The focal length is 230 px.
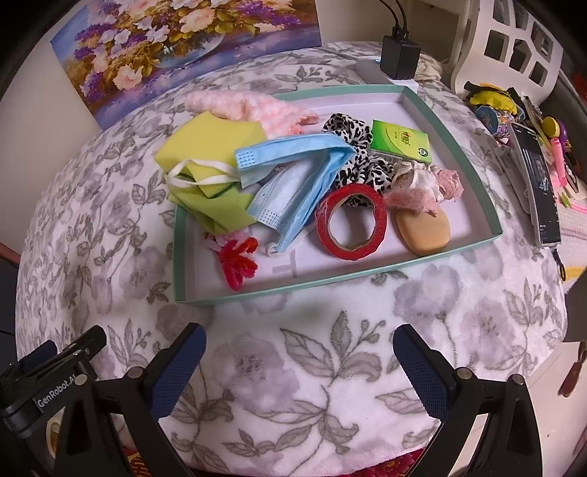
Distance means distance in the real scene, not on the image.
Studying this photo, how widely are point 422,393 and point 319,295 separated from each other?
0.116 meters

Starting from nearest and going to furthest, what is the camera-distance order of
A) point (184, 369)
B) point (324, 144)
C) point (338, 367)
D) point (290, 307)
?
point (184, 369) → point (324, 144) → point (338, 367) → point (290, 307)

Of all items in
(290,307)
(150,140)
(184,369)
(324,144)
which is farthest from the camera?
(150,140)

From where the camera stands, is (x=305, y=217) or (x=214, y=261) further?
(x=214, y=261)

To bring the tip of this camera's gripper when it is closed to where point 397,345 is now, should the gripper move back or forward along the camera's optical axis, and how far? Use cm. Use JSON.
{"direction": "back", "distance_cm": 3.0}

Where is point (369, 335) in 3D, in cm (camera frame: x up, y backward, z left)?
(-6.0, -16.3, -5.6)

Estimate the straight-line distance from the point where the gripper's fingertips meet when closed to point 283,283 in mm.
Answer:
57

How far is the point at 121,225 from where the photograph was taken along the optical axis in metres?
0.233

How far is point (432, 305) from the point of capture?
162 mm

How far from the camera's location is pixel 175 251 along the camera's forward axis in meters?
0.176

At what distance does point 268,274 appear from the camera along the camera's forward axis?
0.186 meters

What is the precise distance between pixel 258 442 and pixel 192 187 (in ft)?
0.709

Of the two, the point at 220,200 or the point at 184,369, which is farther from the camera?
the point at 220,200

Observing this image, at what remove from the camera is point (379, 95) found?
0.764 feet

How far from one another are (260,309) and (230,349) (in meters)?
0.044

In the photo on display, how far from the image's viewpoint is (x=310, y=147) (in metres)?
0.134

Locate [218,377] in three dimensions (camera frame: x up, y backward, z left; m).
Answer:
(-0.101, -0.165, 0.068)

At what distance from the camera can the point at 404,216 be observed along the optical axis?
0.172 m

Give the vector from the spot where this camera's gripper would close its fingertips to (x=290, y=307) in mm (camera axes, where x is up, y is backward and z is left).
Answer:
(-3, -49, 7)

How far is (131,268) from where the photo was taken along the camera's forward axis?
20.9 centimetres

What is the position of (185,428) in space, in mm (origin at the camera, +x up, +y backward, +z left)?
(-161, -149, 106)

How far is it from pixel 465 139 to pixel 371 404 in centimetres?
33.6

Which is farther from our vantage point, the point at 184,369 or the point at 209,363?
the point at 209,363

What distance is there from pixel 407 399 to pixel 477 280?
0.124 metres

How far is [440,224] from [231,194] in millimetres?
176

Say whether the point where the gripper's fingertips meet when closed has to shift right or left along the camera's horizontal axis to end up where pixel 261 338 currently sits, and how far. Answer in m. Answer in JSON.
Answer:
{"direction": "left", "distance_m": 0.030}

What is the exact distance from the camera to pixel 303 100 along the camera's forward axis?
236 millimetres
